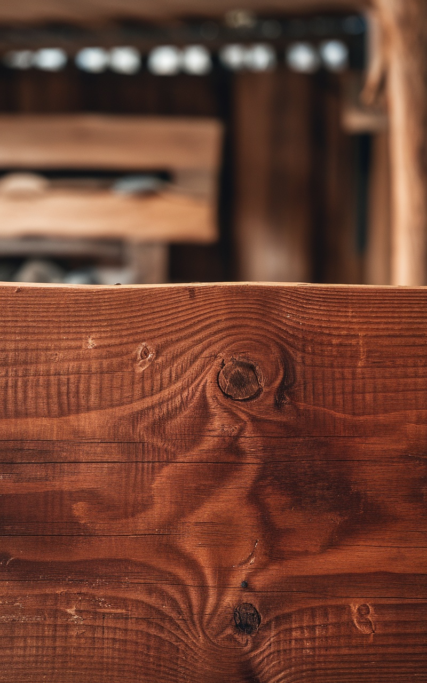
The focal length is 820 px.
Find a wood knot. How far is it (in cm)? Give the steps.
Position in the image: (240, 379)
Opposite edges: (222, 367), (260, 392)
Span in the image = sqrt((260 - 222)^2 + (392 - 367)^2) = 45 px
Real span ≈ 2.7 cm
Distance = focal length * real span / span in the image = 820 * 2.7 / 45 = 49.2 cm
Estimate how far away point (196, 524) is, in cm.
48.1
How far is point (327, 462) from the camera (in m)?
0.483
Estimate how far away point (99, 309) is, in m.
0.486
